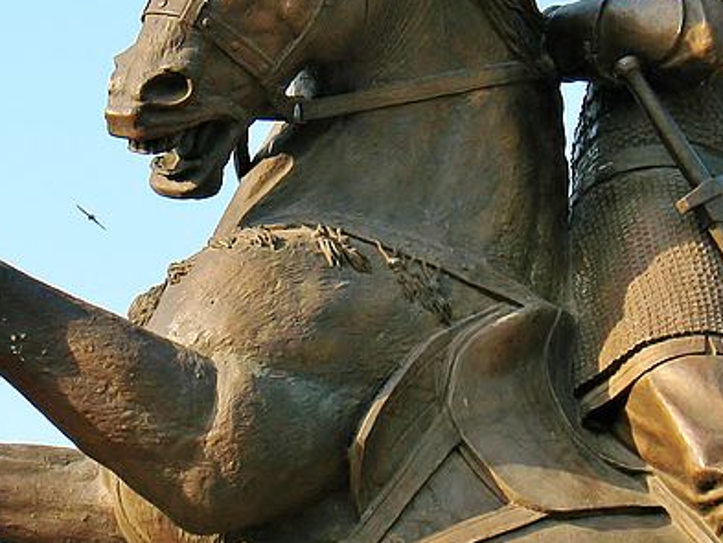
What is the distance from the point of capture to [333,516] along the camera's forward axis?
459 inches

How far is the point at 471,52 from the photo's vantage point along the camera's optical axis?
12.7 meters

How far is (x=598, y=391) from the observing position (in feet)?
39.8

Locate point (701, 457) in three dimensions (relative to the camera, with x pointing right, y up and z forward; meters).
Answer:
(0.78, -0.43, 11.60)

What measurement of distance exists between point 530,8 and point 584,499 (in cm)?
173

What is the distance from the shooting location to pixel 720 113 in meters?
12.9

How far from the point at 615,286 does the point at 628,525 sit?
790 mm

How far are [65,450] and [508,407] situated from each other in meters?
1.35

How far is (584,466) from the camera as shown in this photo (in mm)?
11849

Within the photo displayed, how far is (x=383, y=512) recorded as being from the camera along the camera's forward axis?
37.9ft

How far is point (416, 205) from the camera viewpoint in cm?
1230

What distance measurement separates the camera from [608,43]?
12.7 metres

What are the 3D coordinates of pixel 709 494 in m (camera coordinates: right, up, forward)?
(0.80, -0.51, 11.64)

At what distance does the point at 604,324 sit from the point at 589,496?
0.66 metres

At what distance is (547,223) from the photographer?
1258 cm

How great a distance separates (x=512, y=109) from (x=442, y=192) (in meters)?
0.40

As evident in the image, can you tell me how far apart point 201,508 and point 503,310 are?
1.10 m

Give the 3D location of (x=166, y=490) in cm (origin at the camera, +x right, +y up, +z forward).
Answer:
(-44, -49, 1131)
